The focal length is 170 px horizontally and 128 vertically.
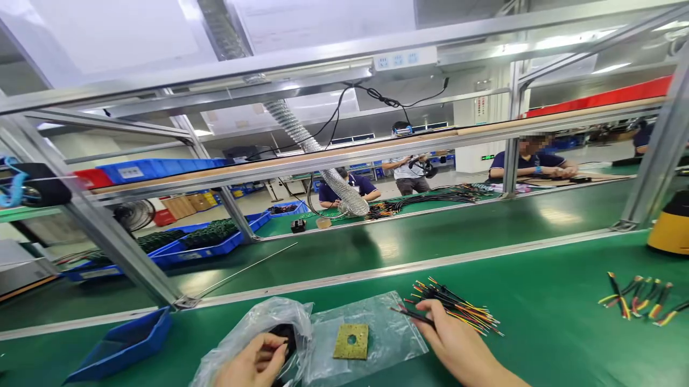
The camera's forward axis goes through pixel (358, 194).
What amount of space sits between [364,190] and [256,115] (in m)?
0.97

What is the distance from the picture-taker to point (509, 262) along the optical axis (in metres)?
0.47

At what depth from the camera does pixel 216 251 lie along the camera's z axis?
2.896 ft

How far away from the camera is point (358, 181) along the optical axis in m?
1.46

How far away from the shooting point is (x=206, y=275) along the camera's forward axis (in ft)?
2.31

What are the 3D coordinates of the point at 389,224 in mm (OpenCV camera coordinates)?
(170, 215, 938)

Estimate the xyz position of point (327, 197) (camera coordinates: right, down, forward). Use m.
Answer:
(-0.267, 0.033, 1.487)

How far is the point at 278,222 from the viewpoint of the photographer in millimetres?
1263

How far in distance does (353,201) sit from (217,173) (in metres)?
0.49

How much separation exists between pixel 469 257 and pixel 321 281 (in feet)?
1.55

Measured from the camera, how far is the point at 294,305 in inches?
14.13

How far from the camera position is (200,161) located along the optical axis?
55.5cm

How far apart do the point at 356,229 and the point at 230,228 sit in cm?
83.1

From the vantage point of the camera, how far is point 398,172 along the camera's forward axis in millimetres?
1905

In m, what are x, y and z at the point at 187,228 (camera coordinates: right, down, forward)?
(-1.321, 0.354, 1.324)

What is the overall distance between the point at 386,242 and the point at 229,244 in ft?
2.74

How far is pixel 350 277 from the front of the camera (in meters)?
0.55
